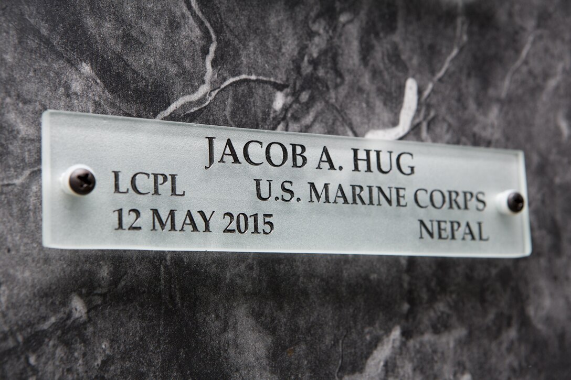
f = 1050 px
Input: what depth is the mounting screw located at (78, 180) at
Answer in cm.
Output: 31.0 centimeters
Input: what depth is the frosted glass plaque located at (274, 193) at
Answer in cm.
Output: 33.8 centimeters
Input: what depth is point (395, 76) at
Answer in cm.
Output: 38.4 centimeters
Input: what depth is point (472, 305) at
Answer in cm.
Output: 38.1 centimeters
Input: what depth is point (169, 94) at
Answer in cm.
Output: 34.4 centimeters
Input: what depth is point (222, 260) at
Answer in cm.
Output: 34.3 centimeters
